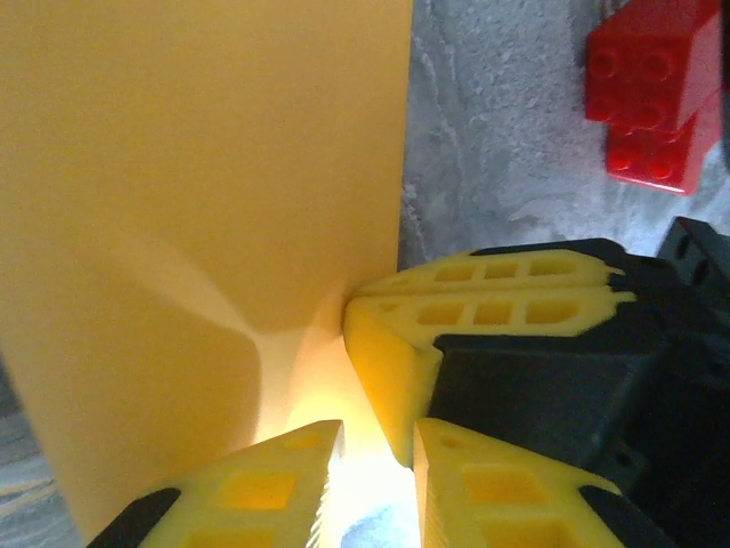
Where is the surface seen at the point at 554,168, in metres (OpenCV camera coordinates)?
(0.070, -0.040, 0.169)

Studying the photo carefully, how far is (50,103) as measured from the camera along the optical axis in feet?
0.202

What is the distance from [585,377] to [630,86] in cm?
11.9

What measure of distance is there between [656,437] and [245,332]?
0.282 feet

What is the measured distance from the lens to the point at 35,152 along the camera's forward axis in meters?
0.062

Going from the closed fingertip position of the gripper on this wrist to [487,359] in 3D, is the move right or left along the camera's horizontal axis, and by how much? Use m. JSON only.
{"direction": "right", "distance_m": 0.020}

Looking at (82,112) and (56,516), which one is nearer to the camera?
(82,112)

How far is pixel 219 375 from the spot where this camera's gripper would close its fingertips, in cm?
3.7

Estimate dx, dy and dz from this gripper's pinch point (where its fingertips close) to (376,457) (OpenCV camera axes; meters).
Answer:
(0.001, 0.032, 0.070)

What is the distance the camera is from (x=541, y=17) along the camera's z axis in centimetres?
13.0

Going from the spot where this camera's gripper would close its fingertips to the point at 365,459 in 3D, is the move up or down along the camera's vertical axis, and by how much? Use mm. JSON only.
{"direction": "down", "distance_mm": 31}

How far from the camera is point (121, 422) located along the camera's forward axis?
0.088 metres

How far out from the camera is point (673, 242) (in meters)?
0.119

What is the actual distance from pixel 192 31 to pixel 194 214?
3.0cm

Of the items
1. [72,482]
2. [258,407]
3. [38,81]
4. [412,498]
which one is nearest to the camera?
[38,81]

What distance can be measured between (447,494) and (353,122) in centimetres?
7.6

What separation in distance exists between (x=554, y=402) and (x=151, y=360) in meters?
0.076

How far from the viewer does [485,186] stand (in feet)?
0.470

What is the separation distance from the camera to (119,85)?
2.60 inches

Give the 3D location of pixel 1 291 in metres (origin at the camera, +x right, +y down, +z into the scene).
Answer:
(-0.055, 0.003, 0.066)

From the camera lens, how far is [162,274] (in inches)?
3.20

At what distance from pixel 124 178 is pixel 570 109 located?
0.491 feet

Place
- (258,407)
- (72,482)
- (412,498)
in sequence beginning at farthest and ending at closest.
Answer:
(412,498) → (258,407) → (72,482)

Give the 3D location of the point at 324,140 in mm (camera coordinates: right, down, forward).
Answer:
(-10, -29, 96)

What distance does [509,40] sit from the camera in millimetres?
124

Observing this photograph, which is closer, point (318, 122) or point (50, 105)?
point (50, 105)

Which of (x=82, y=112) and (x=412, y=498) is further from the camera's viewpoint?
(x=412, y=498)
